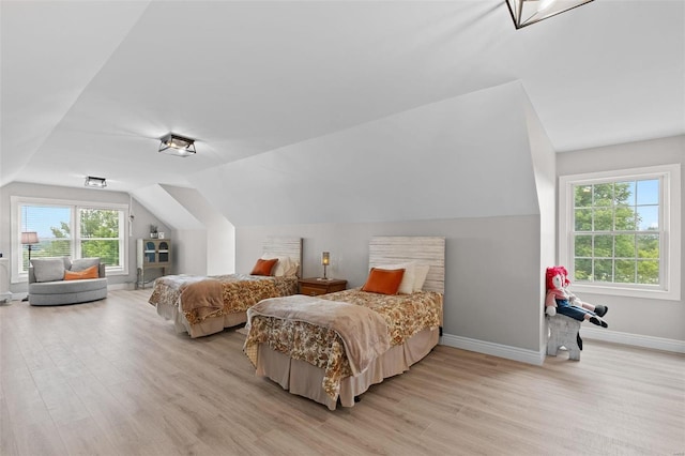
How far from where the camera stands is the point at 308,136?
389 centimetres

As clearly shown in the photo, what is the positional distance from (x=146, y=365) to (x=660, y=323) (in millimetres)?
5717

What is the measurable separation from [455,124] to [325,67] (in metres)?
1.46

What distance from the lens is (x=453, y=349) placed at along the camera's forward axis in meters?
3.86

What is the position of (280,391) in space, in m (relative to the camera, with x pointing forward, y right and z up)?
(2.80, -0.53, -1.40)

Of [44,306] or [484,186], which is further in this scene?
[44,306]

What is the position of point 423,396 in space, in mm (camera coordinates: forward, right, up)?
(2686, 666, -1389)

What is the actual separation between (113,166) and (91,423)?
441 centimetres

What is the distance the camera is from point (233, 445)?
2.05 metres

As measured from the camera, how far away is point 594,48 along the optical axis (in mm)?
2123

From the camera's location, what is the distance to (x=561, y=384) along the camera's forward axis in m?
2.91

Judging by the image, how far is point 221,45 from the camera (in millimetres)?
2076

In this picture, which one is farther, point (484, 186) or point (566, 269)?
point (566, 269)

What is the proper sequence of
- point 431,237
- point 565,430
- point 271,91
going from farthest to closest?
point 431,237, point 271,91, point 565,430

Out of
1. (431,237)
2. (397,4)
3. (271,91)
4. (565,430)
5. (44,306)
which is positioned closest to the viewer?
(397,4)

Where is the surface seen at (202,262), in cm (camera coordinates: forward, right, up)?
(772, -331, -82)

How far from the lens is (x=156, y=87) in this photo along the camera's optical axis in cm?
264

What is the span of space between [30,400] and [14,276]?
586 cm

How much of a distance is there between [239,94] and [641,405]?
162 inches

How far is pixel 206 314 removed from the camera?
4219 millimetres

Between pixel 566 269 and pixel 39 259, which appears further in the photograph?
pixel 39 259

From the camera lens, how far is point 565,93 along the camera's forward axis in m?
2.75

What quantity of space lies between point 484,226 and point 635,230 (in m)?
1.92
